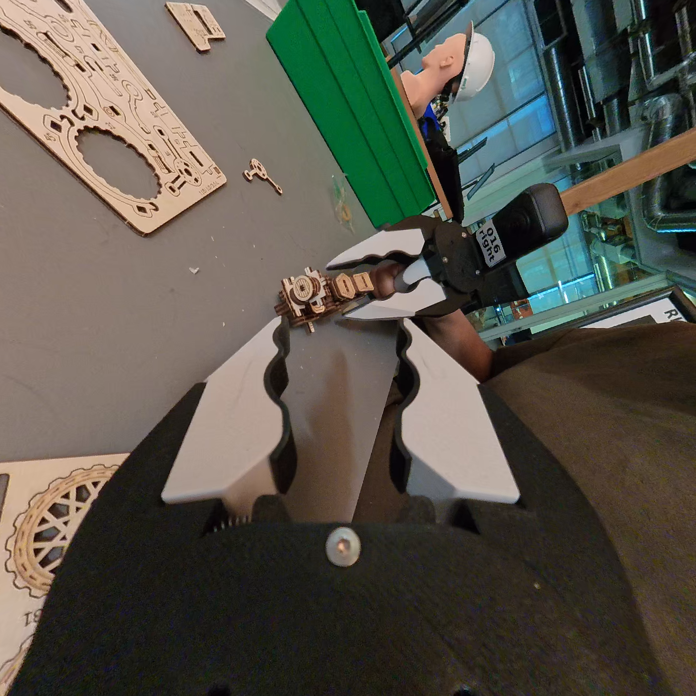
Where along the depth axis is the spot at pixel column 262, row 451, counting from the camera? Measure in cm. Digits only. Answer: 7.0
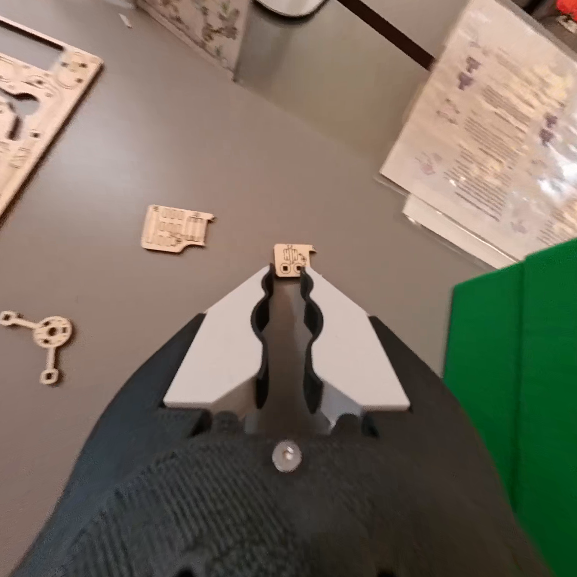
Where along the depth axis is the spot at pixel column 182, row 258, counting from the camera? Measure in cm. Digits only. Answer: 14.7
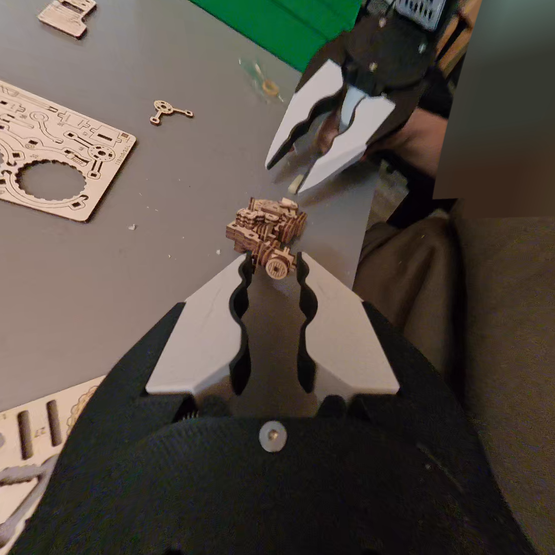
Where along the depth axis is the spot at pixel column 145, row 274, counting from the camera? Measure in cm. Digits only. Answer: 15.4
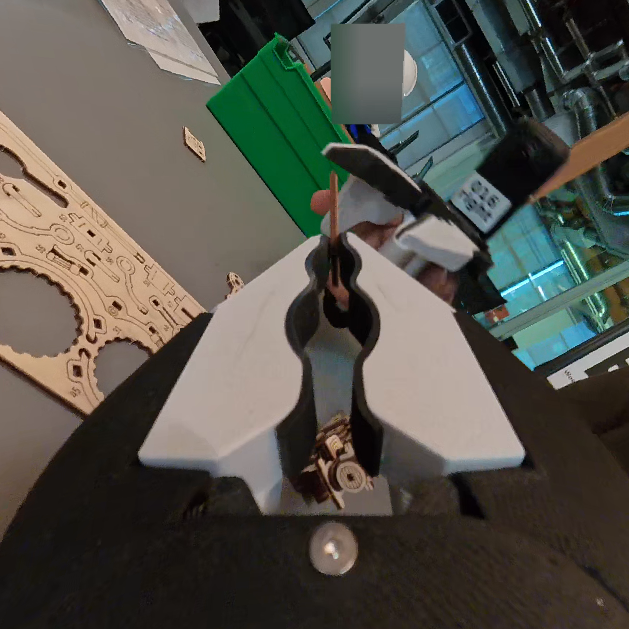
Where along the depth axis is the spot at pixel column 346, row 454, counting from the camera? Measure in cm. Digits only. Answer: 19.2
